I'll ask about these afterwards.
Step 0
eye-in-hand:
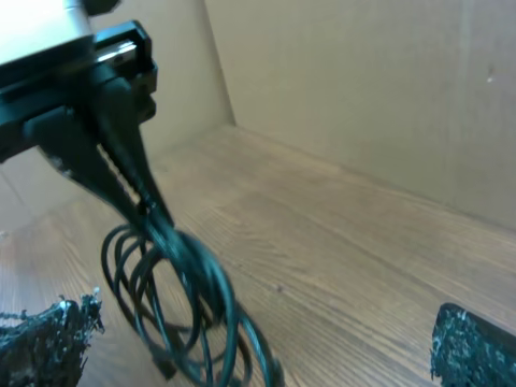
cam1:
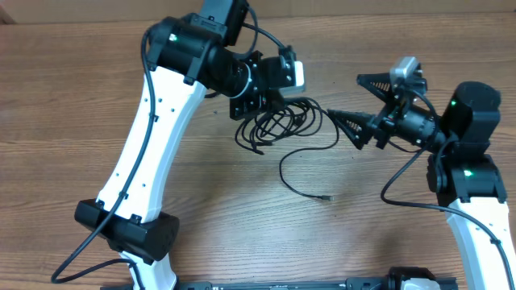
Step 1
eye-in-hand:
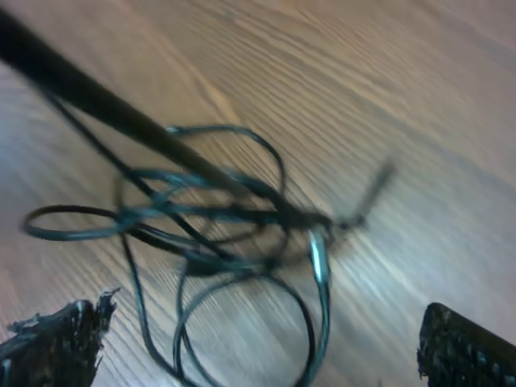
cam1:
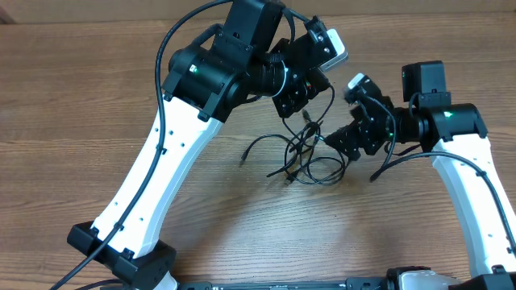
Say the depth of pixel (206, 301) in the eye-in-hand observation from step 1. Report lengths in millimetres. The photo places pixel (206, 301) in the eye-in-hand observation from step 1 at a depth of 304 millimeters.
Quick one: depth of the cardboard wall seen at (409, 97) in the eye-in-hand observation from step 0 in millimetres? The z-distance from the camera to the cardboard wall seen at (409, 97) in the eye-in-hand observation from step 0 is 546 millimeters.
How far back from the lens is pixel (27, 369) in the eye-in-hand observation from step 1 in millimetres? The camera sees pixel (27, 369) in the eye-in-hand observation from step 1 at a depth of 65 millimeters.
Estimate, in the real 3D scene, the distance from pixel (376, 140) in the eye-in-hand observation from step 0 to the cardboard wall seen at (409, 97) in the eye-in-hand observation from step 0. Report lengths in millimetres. Measured point to point, pixel (376, 140) in the eye-in-hand observation from step 0 and the cardboard wall seen at (409, 97) in the eye-in-hand observation from step 0 are 116 millimeters apart.
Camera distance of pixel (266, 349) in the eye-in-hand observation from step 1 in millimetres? The camera's distance to pixel (266, 349) in the eye-in-hand observation from step 1 comes out to 283 millimeters.
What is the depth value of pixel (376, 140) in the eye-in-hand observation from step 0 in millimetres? Pixel (376, 140) in the eye-in-hand observation from step 0 sits 647 millimeters from the camera.
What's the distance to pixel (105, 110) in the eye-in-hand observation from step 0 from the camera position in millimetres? The camera's distance to pixel (105, 110) in the eye-in-hand observation from step 0 comes out to 170 millimeters.
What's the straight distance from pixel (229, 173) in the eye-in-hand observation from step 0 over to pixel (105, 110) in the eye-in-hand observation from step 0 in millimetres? The actual distance between pixel (229, 173) in the eye-in-hand observation from step 0 and pixel (105, 110) in the eye-in-hand observation from step 0 is close to 684 millimeters.
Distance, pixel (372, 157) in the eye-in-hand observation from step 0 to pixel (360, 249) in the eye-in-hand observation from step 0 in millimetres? The segment joining pixel (372, 157) in the eye-in-hand observation from step 0 and pixel (360, 249) in the eye-in-hand observation from step 0 has a length of 212 millimeters.
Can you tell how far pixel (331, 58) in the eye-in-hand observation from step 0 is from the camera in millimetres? The z-distance from the camera to pixel (331, 58) in the eye-in-hand observation from step 0 is 641 millimeters.
